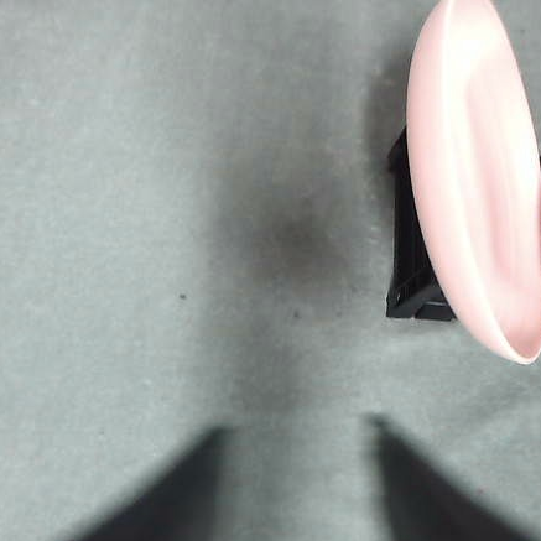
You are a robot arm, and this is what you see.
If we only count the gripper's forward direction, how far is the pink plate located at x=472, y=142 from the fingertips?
26.6 cm
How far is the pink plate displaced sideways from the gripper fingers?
right 10.8 cm
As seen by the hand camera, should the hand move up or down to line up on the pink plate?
up
